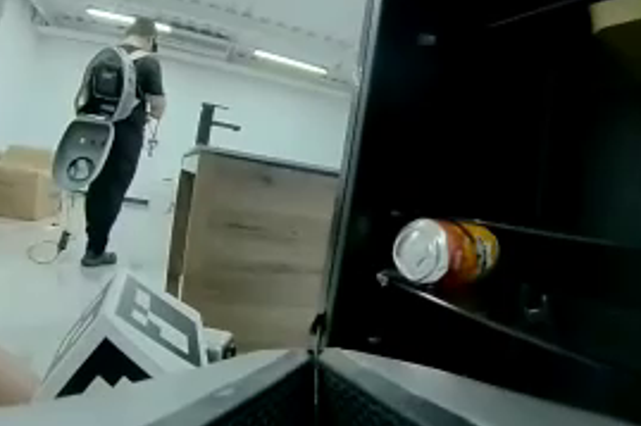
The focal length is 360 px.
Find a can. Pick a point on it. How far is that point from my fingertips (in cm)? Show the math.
Where the fingertips would meet: at (300, 344), depth ≈ 10.7 cm
Can: at (432, 253), depth ≈ 29.9 cm
Forward = object depth - fingertip depth = 29.9 - 10.7 = 19.2 cm
Right of the fingertips ≈ 10.2 cm
Down from the fingertips ≈ 1.4 cm
Straight-line distance = √(forward² + right² + down²) = √(19.2² + 10.2² + 1.4²) = 21.8 cm
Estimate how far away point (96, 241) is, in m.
2.266
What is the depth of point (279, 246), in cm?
105.7
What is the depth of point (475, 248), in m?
0.318
